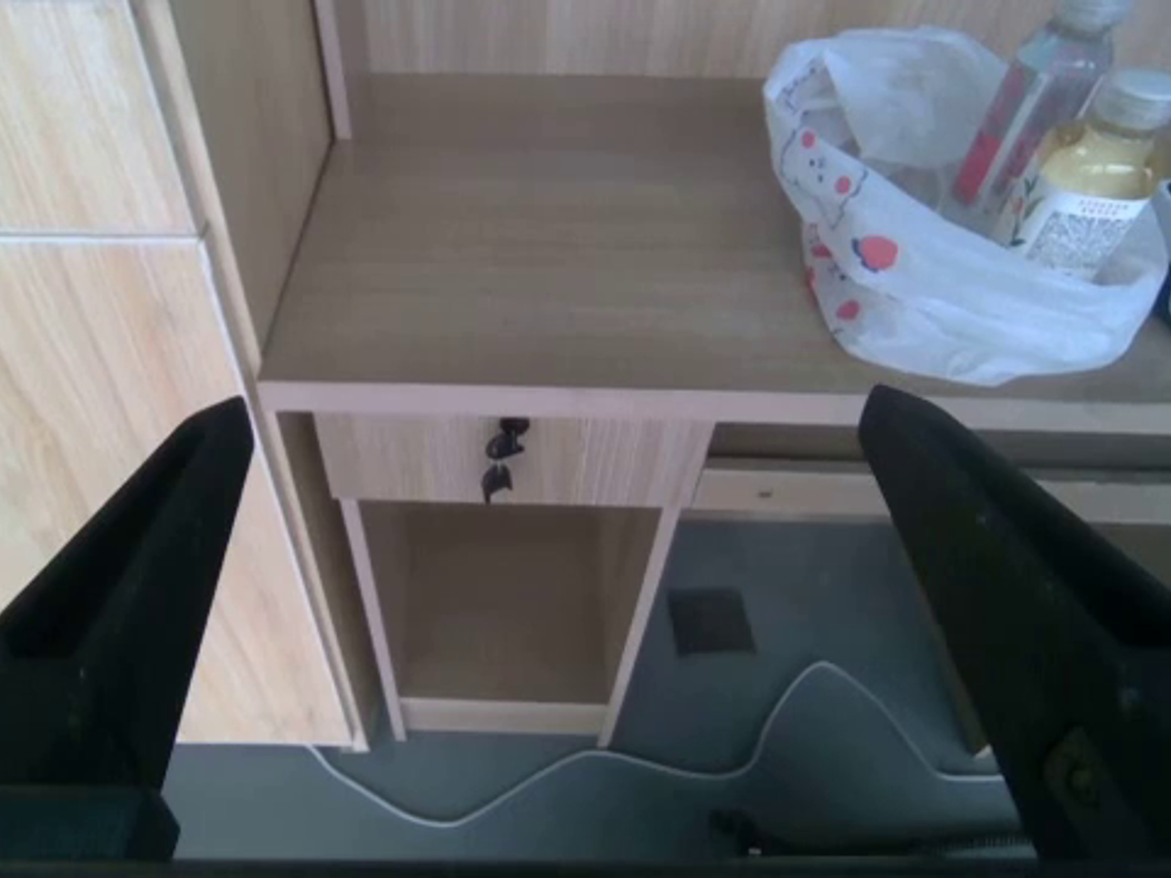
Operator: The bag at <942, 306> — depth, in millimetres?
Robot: The camera is 516 millimetres from the bag at <942, 306>.
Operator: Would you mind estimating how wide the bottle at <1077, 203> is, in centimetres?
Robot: I'd estimate 7 centimetres.
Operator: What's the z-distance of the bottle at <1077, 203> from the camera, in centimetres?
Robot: About 49 centimetres from the camera.
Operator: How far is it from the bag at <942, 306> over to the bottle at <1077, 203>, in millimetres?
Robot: Approximately 92 millimetres.
